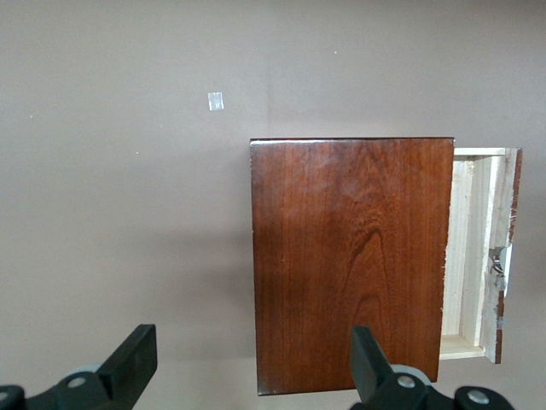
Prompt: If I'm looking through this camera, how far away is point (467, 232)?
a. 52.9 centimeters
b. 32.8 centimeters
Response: a

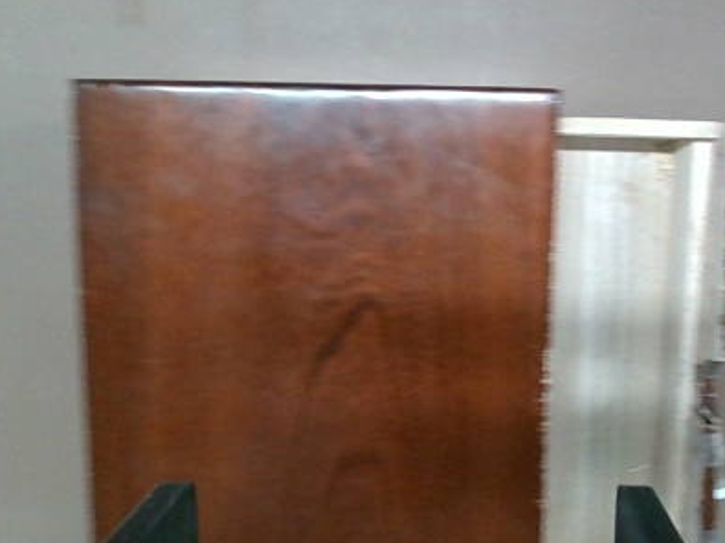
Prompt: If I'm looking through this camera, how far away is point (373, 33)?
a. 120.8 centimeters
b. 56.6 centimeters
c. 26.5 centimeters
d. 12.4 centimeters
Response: b

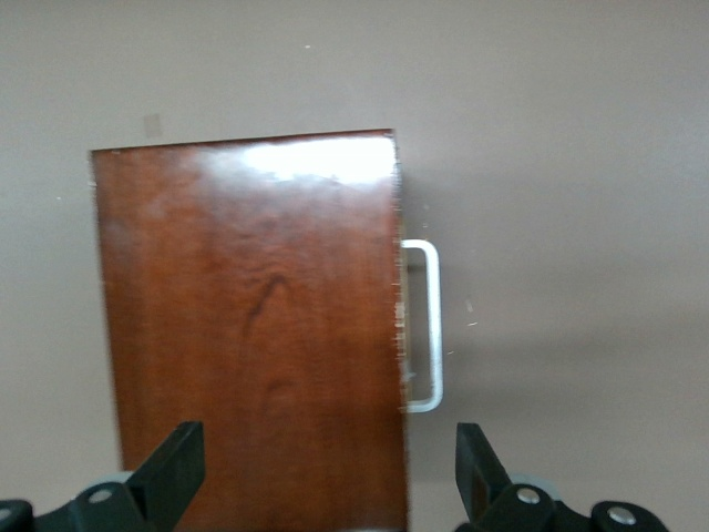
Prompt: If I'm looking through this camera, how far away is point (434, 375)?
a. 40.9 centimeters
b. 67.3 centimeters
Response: a

